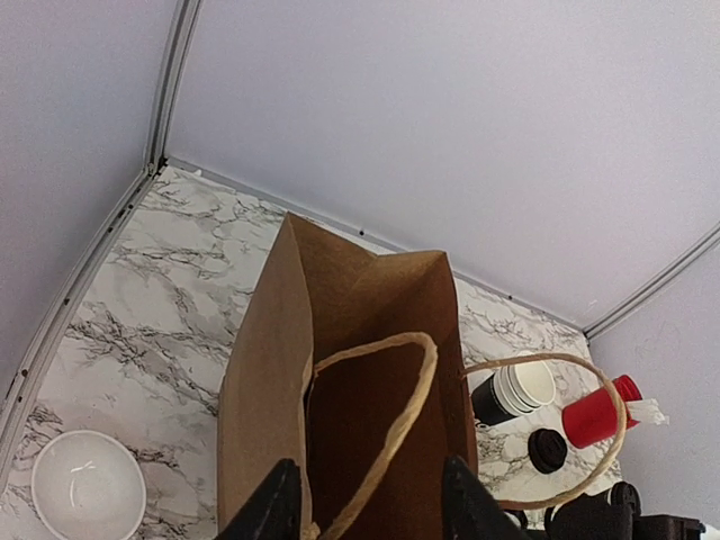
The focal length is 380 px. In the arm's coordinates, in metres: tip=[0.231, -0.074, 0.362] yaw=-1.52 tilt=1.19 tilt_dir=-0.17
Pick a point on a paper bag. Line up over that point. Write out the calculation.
Paper bag: at (329, 297)
Where the gripper would land: (217, 517)
Error right in the picture ≈ 0.024 m
Error up in the picture ≈ 0.138 m
Picture right, in the arm's axes = (cos(yaw), sin(yaw)) = (cos(-1.52), sin(-1.52)) = (0.051, -0.999)
Picture up, in the arm's axes = (-sin(yaw), cos(yaw)) = (0.999, 0.051)
Move = error right * picture right + error up * picture up = 0.024 * (0.051, -0.999) + 0.138 * (0.999, 0.051) = (0.139, -0.017) m
New position = tip + move = (0.231, -0.074) + (0.139, -0.017) = (0.370, -0.091) m
Distance to move = sqrt(0.139^2 + (-0.017)^2) = 0.140 m
Already lined up (within 0.02 m)? 0.140 >= 0.02, so no
